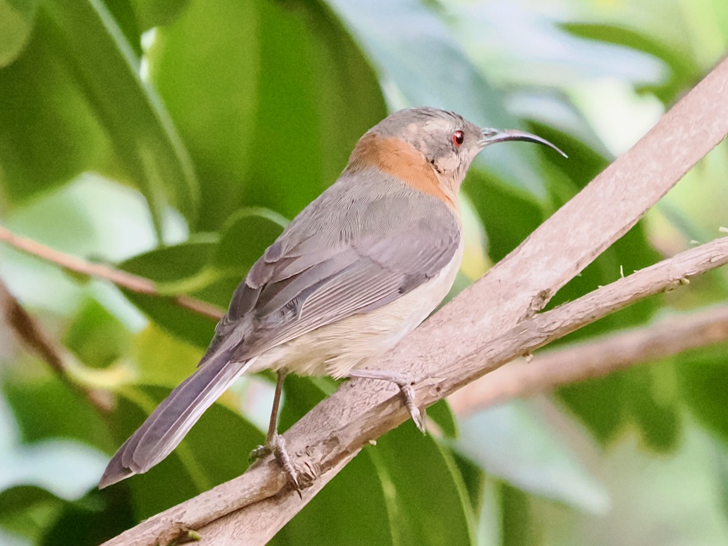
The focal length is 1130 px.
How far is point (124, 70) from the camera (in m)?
0.291
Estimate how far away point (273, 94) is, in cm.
34.1
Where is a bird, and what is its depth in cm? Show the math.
Position in the image: (339, 278)
Edges: (106, 485), (485, 128)
Apparent size = √((485 - 106)² + (485 - 128)²) = 521 px
True size ≈ 13.1 cm
Depth = focal length × true size / apparent size = 1130 × 13.1 / 521 = 28.4 cm
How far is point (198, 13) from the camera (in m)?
0.336
